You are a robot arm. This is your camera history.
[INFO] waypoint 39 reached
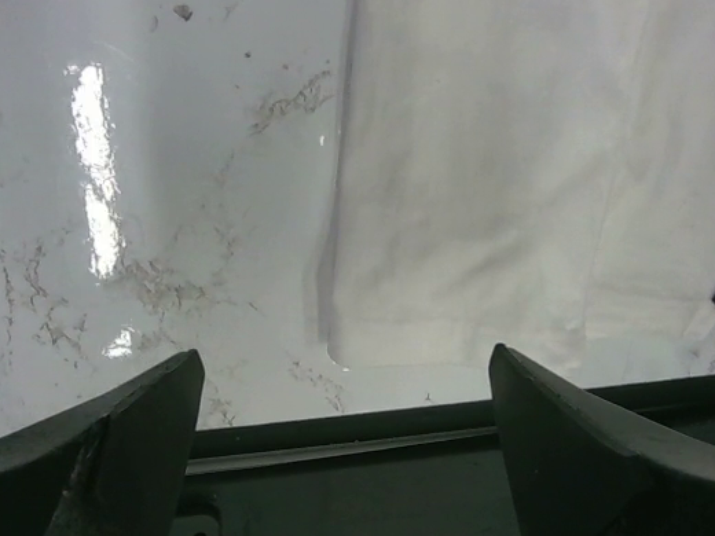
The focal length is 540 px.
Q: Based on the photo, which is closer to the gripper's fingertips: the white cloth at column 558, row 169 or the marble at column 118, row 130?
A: the marble
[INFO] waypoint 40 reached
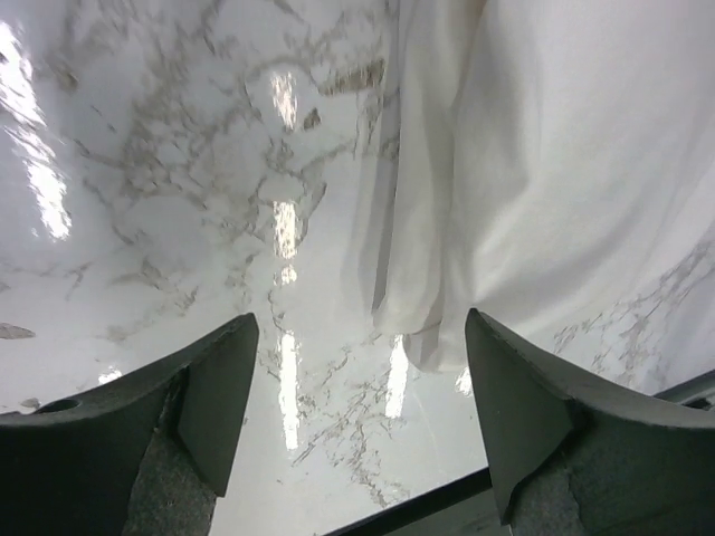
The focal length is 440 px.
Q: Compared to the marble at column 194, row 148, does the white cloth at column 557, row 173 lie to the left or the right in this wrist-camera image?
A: right
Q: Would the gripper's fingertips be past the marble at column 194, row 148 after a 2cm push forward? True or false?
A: false
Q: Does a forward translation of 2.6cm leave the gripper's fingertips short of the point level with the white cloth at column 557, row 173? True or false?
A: true
